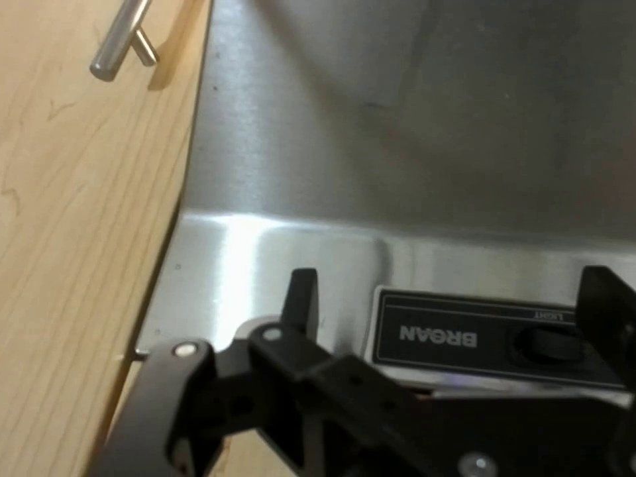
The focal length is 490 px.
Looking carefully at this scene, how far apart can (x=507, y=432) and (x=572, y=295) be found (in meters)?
0.123

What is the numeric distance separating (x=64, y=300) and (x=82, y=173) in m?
0.069

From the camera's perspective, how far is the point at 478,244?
7.83 inches

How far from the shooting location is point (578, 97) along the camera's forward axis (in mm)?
154

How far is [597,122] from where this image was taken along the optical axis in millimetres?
158

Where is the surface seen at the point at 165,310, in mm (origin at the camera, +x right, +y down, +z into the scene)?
(-64, 30, 211)

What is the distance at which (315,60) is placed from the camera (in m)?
0.167

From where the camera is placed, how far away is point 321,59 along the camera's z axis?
16.7 centimetres

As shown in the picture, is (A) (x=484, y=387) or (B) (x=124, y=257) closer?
(A) (x=484, y=387)

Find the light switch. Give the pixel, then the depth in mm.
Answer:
(551,343), 174 mm

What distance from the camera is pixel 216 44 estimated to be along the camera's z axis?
17.2 cm

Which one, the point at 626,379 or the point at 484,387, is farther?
the point at 484,387

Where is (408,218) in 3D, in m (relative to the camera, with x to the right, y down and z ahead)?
(0.038, -0.009, 0.202)

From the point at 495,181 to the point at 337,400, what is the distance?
126mm

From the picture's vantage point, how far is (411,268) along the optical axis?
200 mm

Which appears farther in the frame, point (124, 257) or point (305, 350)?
point (124, 257)

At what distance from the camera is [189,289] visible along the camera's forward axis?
0.700ft
